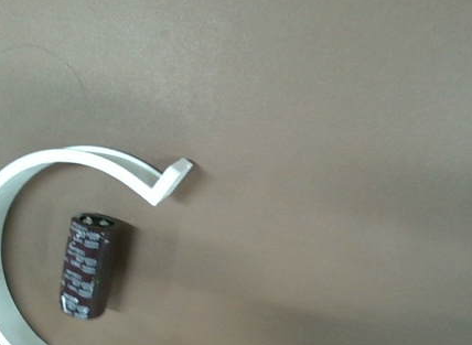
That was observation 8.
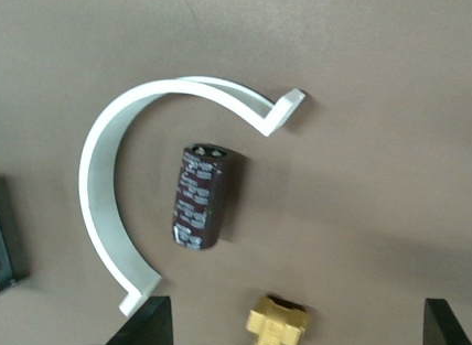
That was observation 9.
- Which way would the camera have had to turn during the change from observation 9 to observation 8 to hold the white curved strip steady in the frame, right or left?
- Left.
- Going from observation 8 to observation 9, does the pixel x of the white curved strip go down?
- No.
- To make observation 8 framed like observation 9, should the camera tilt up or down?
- Down.
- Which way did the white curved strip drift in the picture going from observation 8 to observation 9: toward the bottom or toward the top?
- Toward the top.
